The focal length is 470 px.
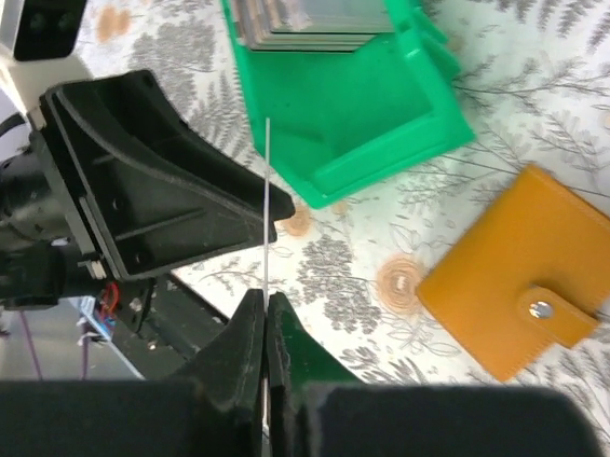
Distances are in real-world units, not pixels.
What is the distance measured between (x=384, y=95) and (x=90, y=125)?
0.692 feet

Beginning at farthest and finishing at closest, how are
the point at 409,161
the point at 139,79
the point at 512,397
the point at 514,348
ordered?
the point at 409,161, the point at 514,348, the point at 139,79, the point at 512,397

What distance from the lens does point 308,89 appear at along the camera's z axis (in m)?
0.367

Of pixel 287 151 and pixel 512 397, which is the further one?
pixel 287 151

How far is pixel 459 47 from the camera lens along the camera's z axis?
31.3 cm

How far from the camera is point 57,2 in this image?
21.9cm

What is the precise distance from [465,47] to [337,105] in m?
0.098

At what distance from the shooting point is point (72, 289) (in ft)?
1.669

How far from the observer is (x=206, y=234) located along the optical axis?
0.228 m

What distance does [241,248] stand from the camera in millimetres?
225

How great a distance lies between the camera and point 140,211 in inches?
8.81

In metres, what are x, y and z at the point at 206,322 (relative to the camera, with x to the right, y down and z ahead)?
(-0.097, 0.092, 0.449)

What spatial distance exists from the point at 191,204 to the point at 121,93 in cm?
7.7

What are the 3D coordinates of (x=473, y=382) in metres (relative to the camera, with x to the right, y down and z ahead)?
(0.106, 0.097, 0.300)

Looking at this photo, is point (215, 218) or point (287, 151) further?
point (287, 151)

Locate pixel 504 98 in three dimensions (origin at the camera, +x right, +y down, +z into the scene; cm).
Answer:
(12.1, -7.9, 29.5)

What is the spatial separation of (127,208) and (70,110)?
0.051 m

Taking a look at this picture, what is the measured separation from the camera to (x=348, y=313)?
0.357 m

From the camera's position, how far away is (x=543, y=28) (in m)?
0.284

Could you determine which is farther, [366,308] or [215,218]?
[366,308]

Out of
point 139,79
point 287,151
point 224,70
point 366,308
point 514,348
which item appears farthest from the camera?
point 224,70

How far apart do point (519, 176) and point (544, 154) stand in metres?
0.020

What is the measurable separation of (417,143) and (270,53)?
0.432 feet
